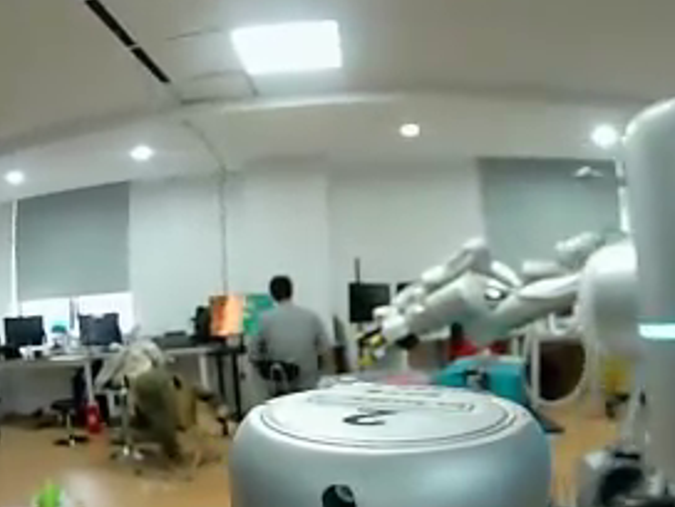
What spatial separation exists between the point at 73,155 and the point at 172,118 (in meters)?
1.16

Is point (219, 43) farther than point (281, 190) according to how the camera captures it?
No

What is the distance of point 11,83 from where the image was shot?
282.3 cm

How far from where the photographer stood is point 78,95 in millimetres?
3282

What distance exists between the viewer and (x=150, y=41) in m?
2.74

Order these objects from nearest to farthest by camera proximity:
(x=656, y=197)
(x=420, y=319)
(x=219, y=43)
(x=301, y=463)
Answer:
(x=301, y=463) < (x=656, y=197) < (x=420, y=319) < (x=219, y=43)

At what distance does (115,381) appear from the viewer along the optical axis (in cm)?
373.6

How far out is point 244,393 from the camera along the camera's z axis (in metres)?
4.71

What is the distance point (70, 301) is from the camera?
4818 millimetres

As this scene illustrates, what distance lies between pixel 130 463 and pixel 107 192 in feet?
8.86

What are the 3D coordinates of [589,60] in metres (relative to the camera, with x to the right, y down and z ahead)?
(1.630, -1.350, 3.082)

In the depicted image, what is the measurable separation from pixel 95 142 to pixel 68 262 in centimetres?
150.9

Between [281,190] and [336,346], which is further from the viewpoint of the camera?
[281,190]

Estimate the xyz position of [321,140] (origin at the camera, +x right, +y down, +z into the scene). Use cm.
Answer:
(-15.4, -99.8, 457.7)

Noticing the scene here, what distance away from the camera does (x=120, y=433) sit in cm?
395.9

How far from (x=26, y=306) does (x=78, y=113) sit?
2.39 meters

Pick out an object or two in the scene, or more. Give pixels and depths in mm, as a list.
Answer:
- silver cylindrical probe [390,456]: 63 mm

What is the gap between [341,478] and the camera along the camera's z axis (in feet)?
0.21
